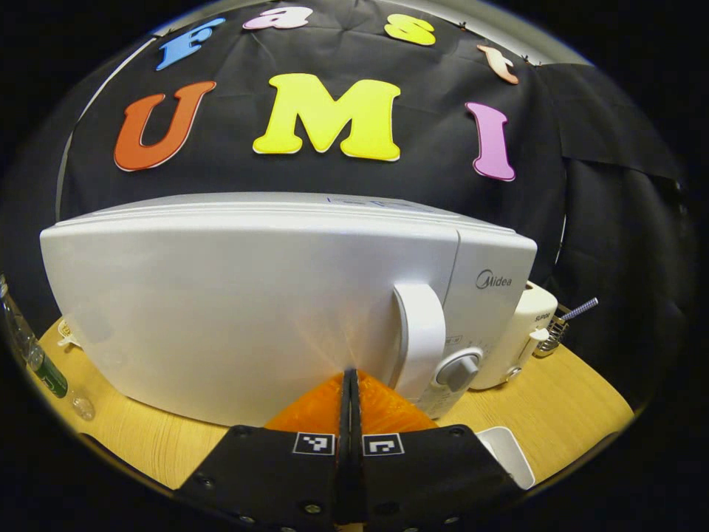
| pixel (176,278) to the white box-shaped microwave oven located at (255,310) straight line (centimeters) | 4.5 |
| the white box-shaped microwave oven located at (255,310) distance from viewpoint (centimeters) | 10.4 |
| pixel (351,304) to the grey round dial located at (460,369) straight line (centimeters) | 10.4 |
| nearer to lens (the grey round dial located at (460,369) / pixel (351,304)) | pixel (351,304) |
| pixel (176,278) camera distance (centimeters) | 9.0 |
